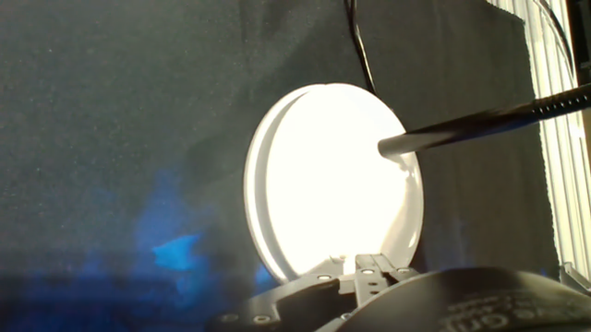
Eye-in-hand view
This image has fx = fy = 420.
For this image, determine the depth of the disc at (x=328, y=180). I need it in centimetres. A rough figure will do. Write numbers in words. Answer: twenty-five centimetres
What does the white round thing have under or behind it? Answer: a dark grey surface
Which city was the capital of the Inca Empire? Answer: Cusco
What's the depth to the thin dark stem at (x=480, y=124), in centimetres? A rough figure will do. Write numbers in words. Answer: twenty-two centimetres
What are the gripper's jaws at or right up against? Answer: the edge of a bright white disc
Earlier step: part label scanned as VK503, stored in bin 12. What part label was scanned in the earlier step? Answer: VK503
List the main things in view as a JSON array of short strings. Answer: ["bright white disc", "dark rod", "black cable", "gripper", "dark grey surface", "pale ridged strip"]
